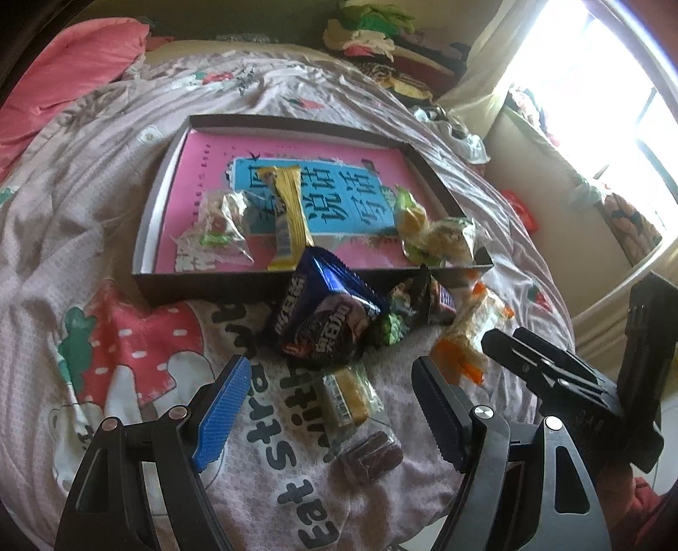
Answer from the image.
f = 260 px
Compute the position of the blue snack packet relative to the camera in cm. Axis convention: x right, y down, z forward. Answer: (-0.3, 0.9, 13.9)
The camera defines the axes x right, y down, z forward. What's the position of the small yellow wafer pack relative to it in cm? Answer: (-2.7, -3.6, 17.1)
